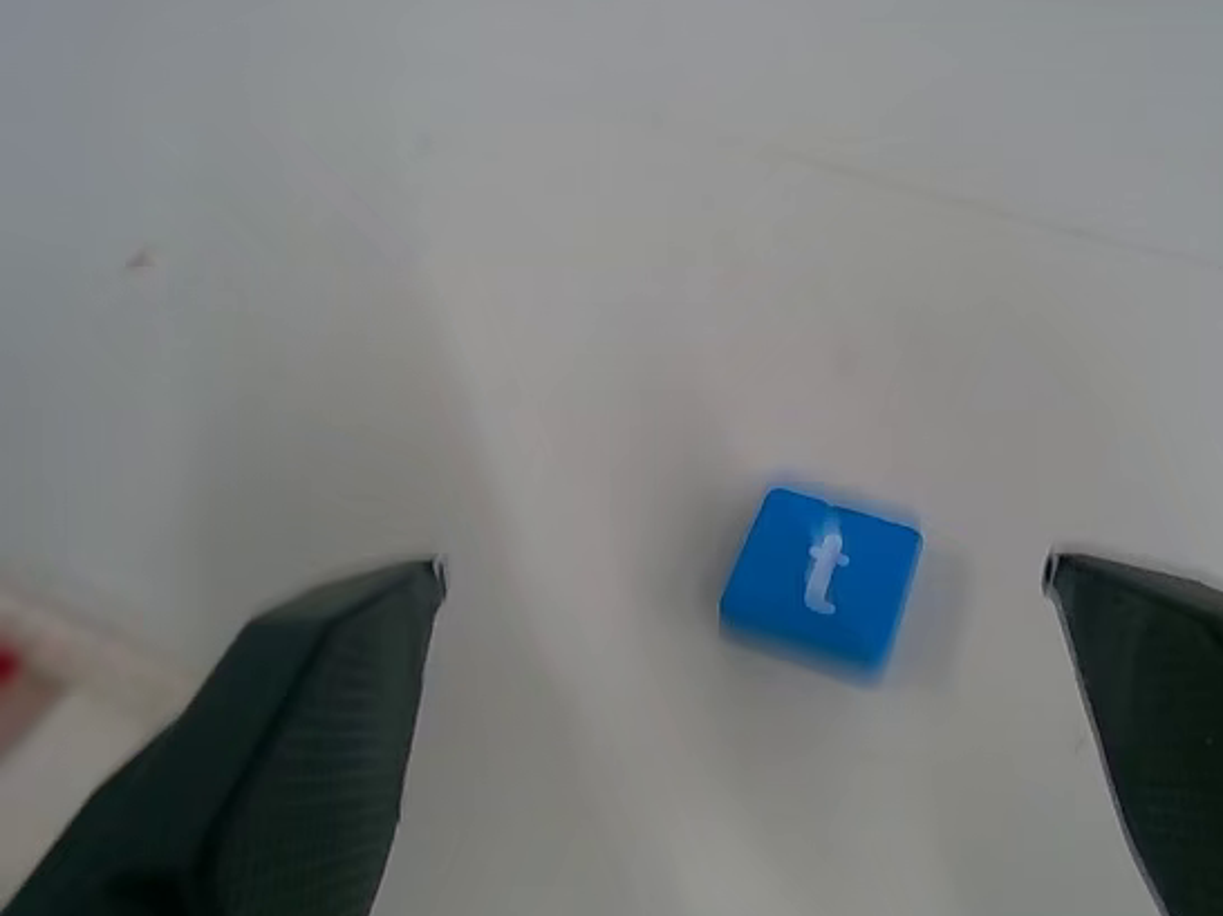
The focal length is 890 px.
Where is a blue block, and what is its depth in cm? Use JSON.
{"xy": [823, 572], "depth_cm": 17.1}
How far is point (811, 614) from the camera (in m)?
0.166
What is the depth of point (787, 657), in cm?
17.2
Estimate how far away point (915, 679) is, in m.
0.169
